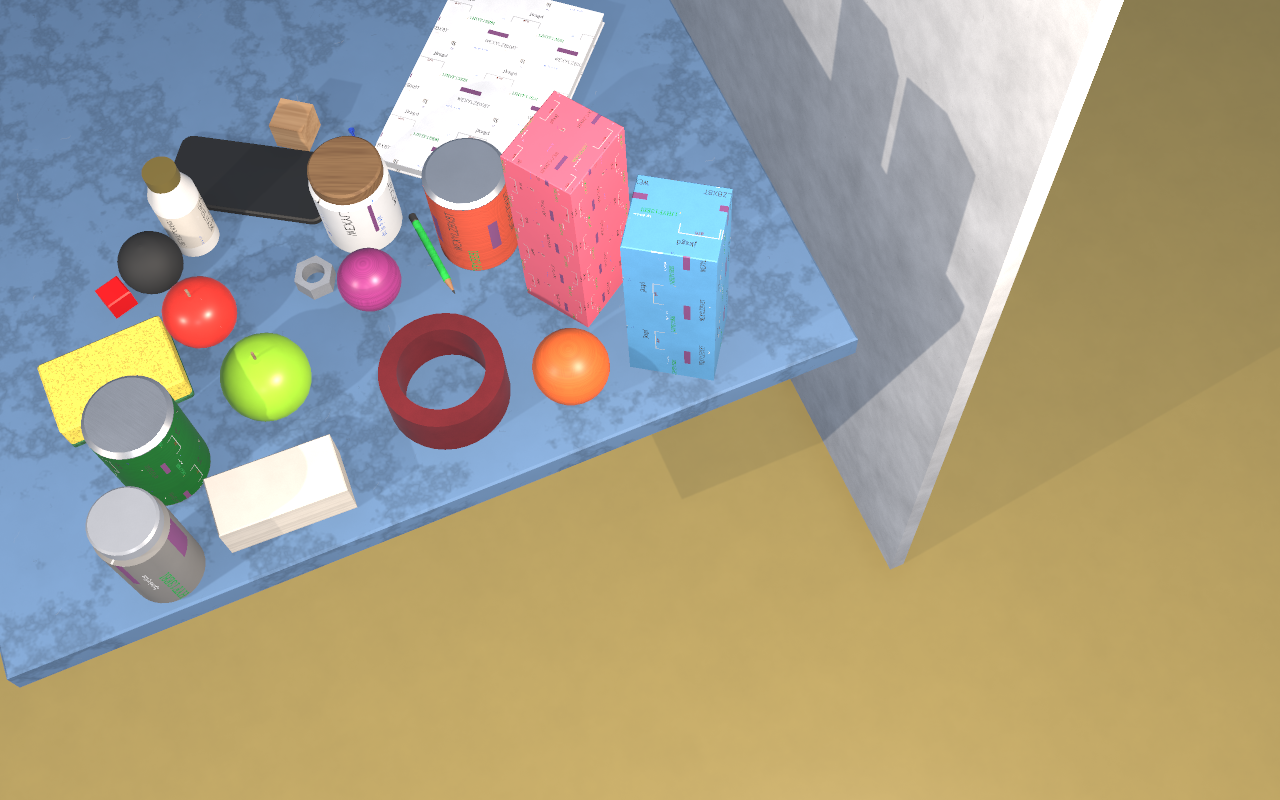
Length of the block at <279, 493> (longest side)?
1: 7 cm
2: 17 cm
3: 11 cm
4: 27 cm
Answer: 3
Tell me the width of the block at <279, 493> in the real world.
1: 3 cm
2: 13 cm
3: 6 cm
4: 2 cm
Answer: 3
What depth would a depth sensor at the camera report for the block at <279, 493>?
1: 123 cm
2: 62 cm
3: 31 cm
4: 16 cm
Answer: 1
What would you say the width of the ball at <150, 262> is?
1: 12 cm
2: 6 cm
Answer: 2
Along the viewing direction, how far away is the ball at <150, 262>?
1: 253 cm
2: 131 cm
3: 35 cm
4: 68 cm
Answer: 2
